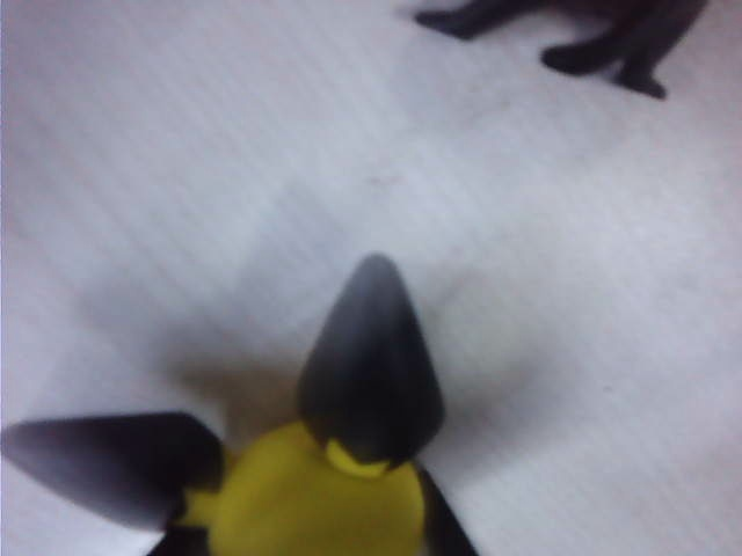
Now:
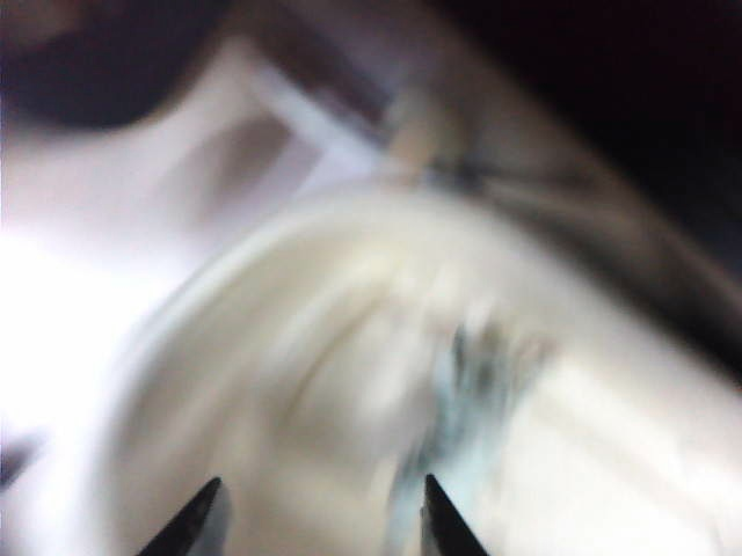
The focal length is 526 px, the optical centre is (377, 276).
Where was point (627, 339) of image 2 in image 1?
out of view
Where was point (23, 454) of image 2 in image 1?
out of view
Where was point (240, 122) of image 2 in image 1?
out of view
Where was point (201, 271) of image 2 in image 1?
out of view
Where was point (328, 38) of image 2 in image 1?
out of view
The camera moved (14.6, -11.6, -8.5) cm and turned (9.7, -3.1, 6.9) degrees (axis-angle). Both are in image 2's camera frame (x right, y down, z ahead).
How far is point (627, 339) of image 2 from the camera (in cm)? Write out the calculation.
In image 1: out of view, so can't triangulate
Depth by eye ≈ 14.1 cm
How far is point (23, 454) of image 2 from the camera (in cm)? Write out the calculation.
In image 1: out of view, so can't triangulate
Depth by eye ≈ 15.7 cm
